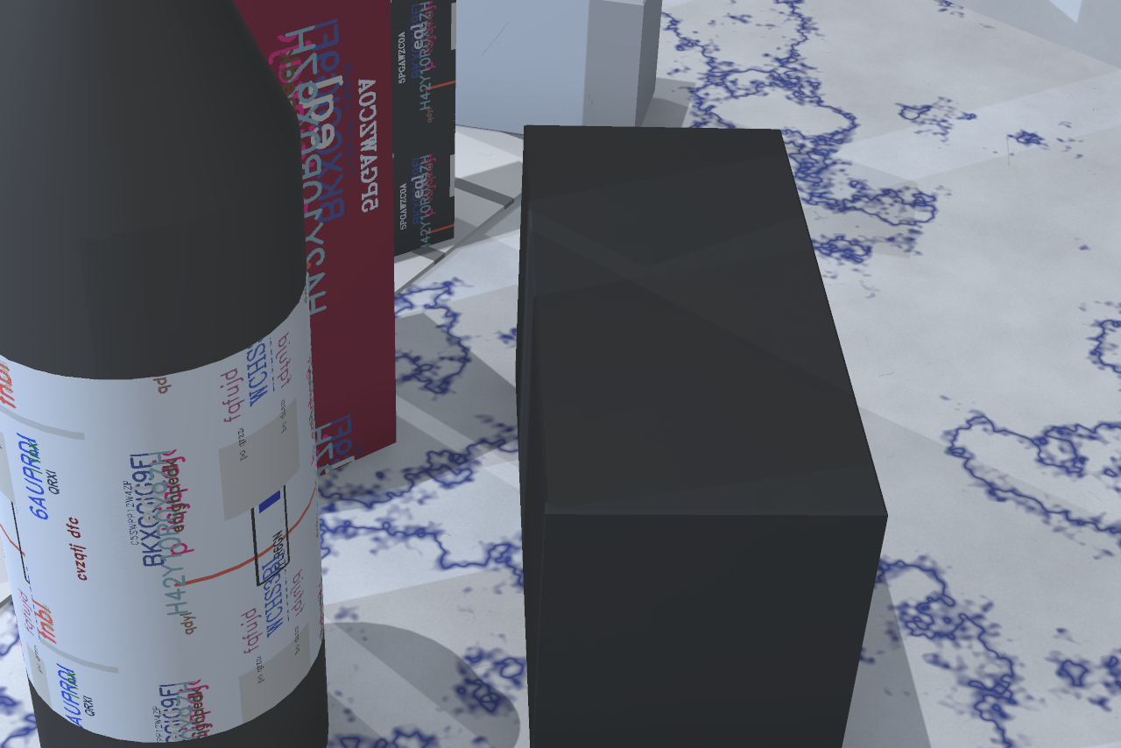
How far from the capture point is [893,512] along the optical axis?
58.5cm

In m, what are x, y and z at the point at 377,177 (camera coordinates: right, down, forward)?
(-0.053, -0.057, 0.534)

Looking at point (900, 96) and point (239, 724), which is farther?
point (900, 96)

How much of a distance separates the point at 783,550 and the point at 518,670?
114mm

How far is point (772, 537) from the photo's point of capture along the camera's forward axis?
43.8cm

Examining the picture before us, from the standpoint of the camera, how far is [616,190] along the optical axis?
0.546m

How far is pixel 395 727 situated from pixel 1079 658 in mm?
200

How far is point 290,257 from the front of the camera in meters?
0.393

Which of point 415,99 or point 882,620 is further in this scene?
point 415,99

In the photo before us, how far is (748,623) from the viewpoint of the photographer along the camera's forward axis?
1.492 feet

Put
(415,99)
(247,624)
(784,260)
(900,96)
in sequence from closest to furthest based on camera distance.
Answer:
(247,624) < (784,260) < (415,99) < (900,96)

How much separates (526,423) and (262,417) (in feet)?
0.476

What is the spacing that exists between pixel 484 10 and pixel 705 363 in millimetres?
299

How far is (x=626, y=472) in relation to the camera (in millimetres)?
442

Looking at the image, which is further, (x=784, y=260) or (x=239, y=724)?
(x=784, y=260)

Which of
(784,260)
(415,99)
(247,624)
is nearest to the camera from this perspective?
(247,624)

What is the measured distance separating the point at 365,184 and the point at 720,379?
0.418 ft

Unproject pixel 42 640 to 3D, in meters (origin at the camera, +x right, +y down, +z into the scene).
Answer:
(-0.123, 0.063, 0.436)

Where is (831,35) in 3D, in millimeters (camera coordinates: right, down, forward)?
(126, -157, 854)

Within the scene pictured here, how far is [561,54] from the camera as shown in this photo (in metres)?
0.738

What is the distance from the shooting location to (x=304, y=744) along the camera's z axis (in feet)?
1.563

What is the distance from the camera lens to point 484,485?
1.927ft

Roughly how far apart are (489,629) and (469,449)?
0.271ft
